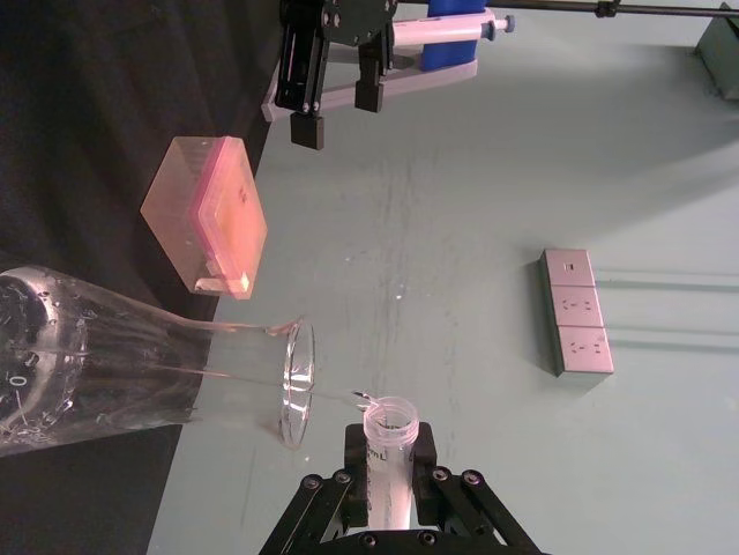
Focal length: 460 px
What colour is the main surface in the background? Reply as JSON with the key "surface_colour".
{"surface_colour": "pale grey-green"}
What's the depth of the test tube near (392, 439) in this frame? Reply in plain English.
Along the camera's viewing axis, the test tube near (392, 439) is 14.8 centimeters out.
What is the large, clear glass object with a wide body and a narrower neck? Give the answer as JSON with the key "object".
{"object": "flask"}
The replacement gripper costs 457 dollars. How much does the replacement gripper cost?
The replacement gripper costs 457 dollars.
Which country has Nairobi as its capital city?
Nairobi is the capital city of Kenya.
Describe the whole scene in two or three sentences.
A gripper holds a clear plastic tube with its open end near the mouth of a large glass flask. A translucent box with a pink lid, a set of power sockets and another black gripper are also in view. The background is a pale grey-green surface with dark material along the left side.
